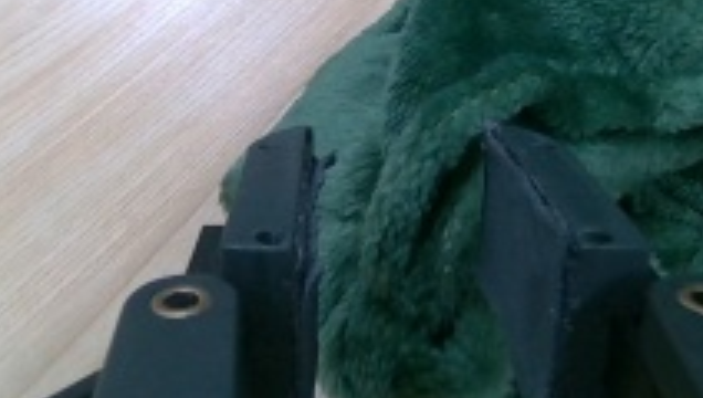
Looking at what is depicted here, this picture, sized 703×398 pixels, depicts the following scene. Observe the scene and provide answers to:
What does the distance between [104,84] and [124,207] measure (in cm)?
5.0

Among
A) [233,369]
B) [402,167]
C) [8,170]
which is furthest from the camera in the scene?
[8,170]

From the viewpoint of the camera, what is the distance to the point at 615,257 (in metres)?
0.073

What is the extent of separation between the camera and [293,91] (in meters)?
0.225

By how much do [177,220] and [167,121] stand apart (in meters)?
0.037

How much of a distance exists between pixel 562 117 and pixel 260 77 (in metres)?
0.131

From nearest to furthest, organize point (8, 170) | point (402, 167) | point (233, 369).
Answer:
point (233, 369), point (402, 167), point (8, 170)

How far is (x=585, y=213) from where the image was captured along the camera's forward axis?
79mm

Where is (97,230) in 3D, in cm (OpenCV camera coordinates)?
(-7.3, 0.9, 20.4)

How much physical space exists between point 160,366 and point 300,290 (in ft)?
0.065

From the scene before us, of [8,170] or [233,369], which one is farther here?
[8,170]

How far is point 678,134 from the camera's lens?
5.13 inches

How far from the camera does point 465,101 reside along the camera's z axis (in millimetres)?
104

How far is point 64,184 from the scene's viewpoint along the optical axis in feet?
0.699

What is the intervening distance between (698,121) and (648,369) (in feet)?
0.216

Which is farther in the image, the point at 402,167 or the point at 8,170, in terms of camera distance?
the point at 8,170

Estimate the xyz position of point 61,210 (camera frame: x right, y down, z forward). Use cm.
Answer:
(-8.5, 0.3, 20.8)

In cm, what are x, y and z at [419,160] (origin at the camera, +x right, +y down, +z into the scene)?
(0.9, -0.5, 9.7)

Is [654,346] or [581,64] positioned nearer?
[654,346]

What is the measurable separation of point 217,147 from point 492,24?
0.392 ft

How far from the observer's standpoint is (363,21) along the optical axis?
239 mm

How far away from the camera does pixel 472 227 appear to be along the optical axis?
0.322 ft

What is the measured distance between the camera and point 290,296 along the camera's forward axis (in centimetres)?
7.6
